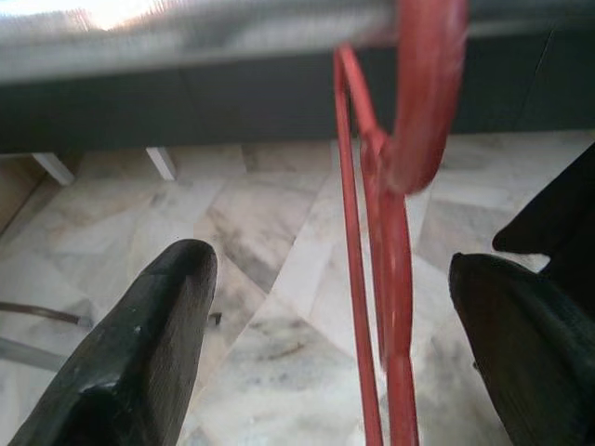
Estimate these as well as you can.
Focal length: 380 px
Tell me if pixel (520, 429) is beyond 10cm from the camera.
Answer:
no
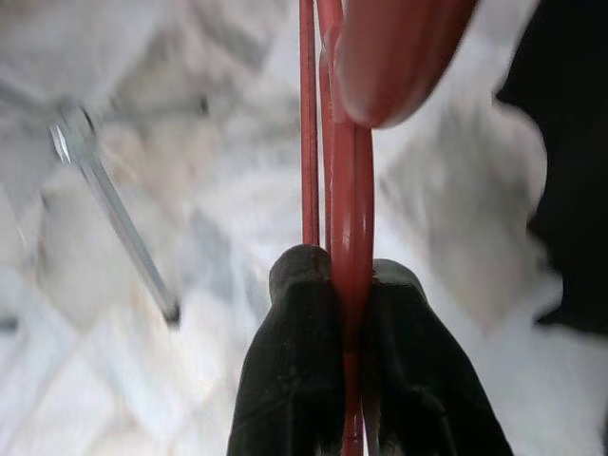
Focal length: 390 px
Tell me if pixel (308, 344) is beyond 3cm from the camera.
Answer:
yes
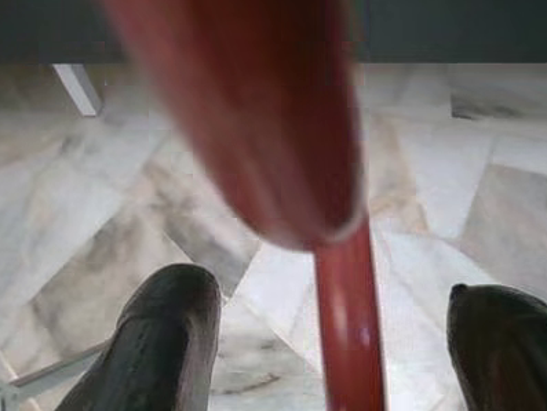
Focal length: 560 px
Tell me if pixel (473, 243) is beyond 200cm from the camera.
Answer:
no
